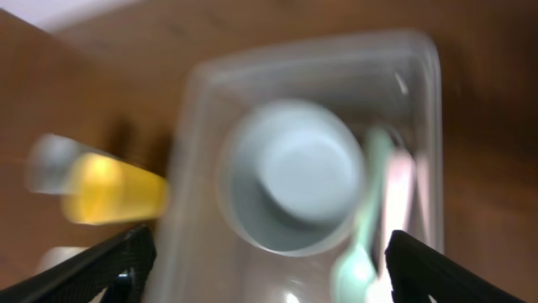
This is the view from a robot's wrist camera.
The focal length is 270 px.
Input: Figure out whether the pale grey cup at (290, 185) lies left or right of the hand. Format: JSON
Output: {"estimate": "right"}
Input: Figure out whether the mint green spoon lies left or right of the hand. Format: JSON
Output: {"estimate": "right"}
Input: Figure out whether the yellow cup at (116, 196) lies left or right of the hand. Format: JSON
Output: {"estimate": "left"}
